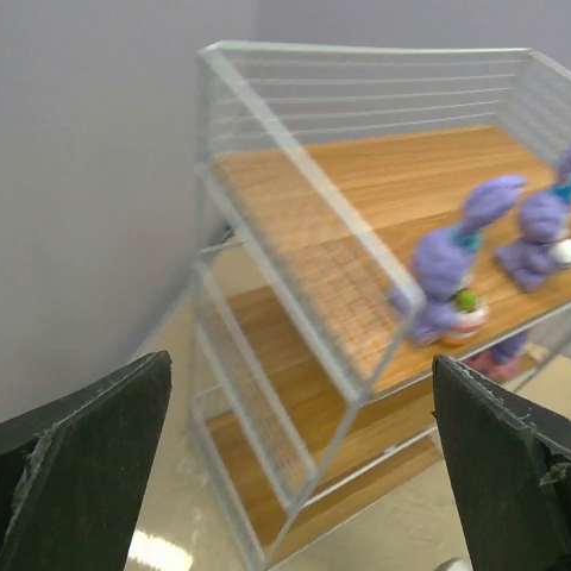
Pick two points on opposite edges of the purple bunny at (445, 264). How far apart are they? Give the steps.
Actual size ≈ 8.2 cm
Edges: (410, 335), (488, 181)
Size in pixels = √((488 - 410)² + (335 - 181)²) = 173 px
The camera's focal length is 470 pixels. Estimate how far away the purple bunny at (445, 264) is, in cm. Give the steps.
Depth = focal length · actual size / size in pixels = 470 · 8.2 / 173 = 22.3 cm
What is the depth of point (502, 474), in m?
0.091
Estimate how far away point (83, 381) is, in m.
0.582
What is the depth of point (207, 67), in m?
0.263
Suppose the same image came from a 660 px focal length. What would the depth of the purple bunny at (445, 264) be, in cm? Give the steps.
Depth = focal length · actual size / size in pixels = 660 · 8.2 / 173 = 31.3 cm
